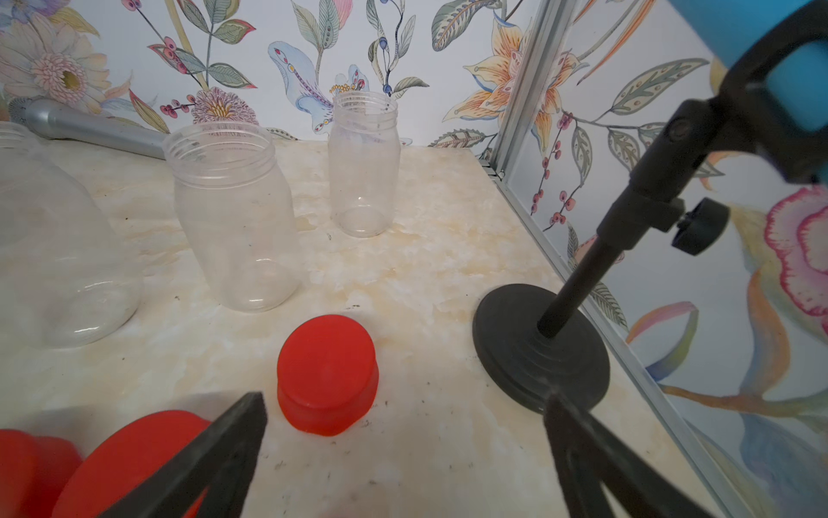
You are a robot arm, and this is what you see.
(1) Nearest to the fingers out of the black stand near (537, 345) and the red lid? Answer in a sentence.
Solution: The red lid sits closer.
